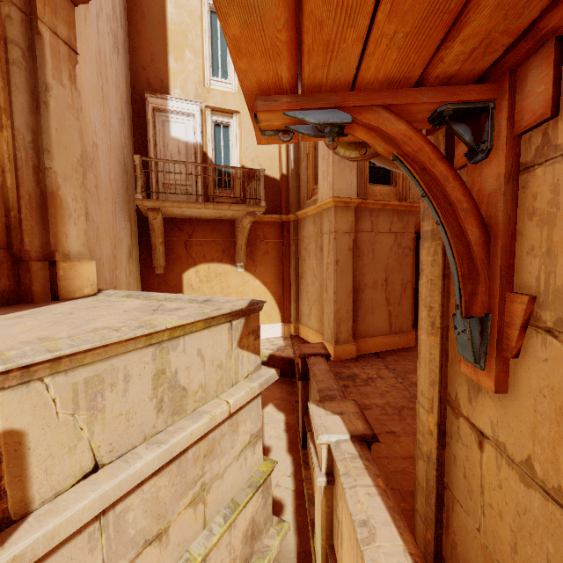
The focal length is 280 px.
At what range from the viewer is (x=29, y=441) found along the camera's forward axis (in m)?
1.56

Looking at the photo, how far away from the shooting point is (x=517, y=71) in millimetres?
1269

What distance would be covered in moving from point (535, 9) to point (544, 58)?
250mm

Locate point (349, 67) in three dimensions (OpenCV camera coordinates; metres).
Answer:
(0.30, -0.94, 1.24)

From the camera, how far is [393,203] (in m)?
8.54

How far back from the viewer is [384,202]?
8.42 metres

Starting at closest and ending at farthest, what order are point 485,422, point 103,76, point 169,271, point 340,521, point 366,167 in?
point 485,422 < point 340,521 < point 103,76 < point 366,167 < point 169,271

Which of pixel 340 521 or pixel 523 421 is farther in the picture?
pixel 340 521

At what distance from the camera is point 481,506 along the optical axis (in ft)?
5.27

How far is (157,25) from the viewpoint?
896 cm

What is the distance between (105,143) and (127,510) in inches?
268

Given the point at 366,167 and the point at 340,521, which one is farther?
the point at 366,167

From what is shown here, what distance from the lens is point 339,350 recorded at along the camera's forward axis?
8.09 meters

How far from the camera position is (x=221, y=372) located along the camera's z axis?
2932mm

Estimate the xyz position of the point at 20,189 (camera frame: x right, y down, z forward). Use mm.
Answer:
(-3406, -1200, 3676)

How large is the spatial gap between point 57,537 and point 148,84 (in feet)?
36.4

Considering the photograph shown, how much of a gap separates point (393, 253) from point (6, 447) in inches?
356

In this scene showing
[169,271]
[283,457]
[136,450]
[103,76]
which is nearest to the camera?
[136,450]

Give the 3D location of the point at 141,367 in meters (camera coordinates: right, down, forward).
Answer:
(-1.06, 0.65, 2.13)

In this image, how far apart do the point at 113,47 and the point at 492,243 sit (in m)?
9.68

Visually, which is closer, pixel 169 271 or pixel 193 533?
pixel 193 533

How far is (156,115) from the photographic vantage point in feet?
29.4

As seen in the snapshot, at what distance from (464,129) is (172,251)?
929 cm
